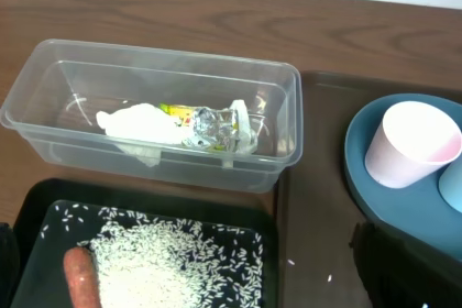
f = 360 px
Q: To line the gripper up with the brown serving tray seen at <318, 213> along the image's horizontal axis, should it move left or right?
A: Right.
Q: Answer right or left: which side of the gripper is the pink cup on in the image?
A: Right.
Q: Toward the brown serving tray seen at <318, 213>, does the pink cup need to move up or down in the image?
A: Down.
